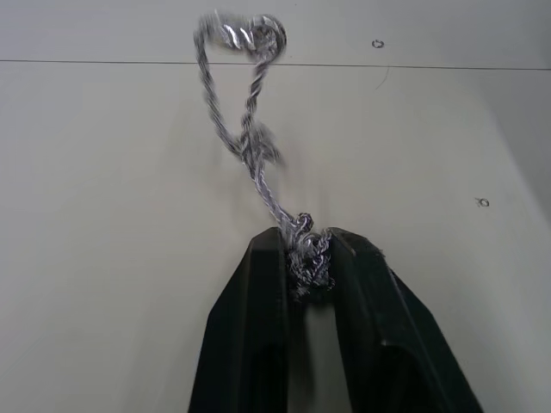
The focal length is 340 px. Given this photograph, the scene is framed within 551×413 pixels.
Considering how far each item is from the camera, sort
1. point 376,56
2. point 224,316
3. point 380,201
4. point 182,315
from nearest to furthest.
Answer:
point 224,316 → point 182,315 → point 380,201 → point 376,56

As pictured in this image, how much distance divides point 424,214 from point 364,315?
0.186 ft

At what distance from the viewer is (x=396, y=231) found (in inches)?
4.07

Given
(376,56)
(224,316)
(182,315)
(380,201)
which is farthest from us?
(376,56)

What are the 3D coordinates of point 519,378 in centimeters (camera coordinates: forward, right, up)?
(8.1, 5.9, -4.2)

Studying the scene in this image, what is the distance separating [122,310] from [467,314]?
0.091 metres

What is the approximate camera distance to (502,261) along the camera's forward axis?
0.099 metres

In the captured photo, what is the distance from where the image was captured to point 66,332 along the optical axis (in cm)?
8.6

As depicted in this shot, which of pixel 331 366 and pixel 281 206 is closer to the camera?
pixel 331 366

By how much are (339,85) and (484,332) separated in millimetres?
104

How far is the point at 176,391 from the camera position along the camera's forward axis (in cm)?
7.8

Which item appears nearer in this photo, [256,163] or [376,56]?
[256,163]

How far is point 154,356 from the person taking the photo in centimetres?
8.3

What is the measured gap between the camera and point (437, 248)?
101 millimetres

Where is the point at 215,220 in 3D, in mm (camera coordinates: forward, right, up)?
(105, -18, -5)

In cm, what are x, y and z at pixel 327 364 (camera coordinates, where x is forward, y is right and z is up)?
(8.2, 1.3, -3.8)

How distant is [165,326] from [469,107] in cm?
14.0

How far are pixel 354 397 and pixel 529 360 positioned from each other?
0.047 m

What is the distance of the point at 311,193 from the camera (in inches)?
4.39

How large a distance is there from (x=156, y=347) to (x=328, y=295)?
0.045 m

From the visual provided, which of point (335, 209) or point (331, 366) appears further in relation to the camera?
point (335, 209)

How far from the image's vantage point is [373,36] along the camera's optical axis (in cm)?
16.8

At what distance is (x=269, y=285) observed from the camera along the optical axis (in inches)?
2.65
